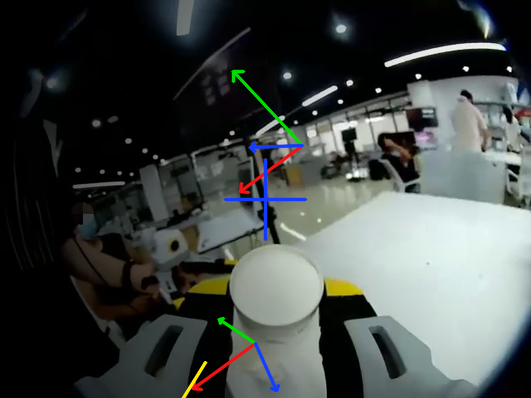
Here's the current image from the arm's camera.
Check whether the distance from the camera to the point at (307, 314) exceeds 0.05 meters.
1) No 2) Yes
2
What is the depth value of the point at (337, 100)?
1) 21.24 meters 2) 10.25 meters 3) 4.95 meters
3
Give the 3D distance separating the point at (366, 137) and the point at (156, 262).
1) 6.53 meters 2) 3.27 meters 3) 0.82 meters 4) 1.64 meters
1
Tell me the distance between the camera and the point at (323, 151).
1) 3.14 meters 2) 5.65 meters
2
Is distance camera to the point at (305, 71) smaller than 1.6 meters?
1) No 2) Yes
1
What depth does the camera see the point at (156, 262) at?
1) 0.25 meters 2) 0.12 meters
1
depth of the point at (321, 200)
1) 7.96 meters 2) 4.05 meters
2
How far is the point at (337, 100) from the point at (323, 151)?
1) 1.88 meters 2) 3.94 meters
1
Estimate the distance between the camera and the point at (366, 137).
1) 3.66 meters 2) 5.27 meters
2
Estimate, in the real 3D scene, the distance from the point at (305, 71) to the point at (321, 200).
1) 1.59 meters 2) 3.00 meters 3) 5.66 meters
2
